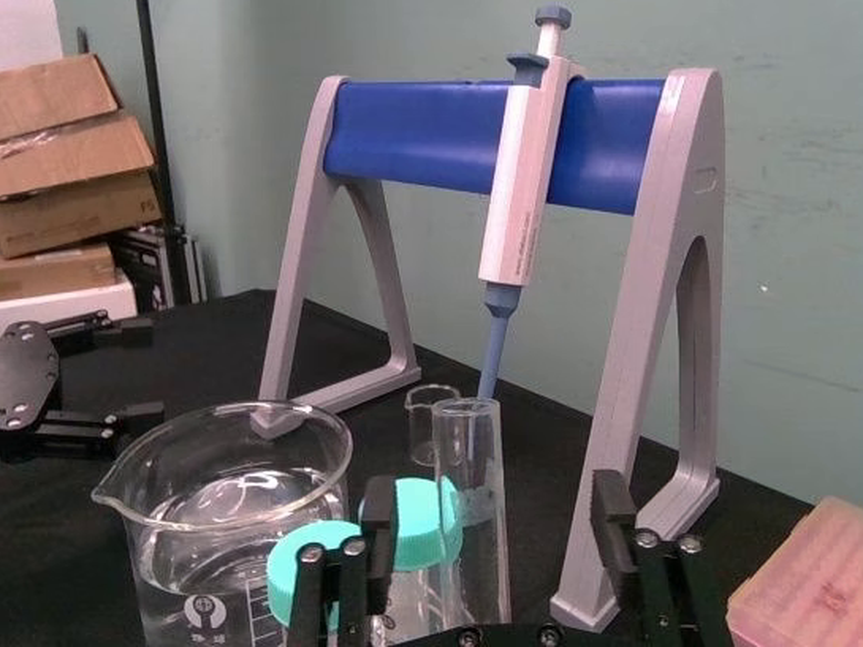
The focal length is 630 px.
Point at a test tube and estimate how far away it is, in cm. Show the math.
Pixel: (464, 424)
Edge pixels: (440, 514), (504, 510)
Span in the image = √((504 - 440)² + (514 - 510)²) = 64 px
True span ≈ 1.6 cm
Distance from the camera = focal length × true span / span in the image = 630 × 1.6 / 64 = 15.8 cm
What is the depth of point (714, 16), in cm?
65.5
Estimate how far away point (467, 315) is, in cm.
101.7
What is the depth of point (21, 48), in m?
2.192
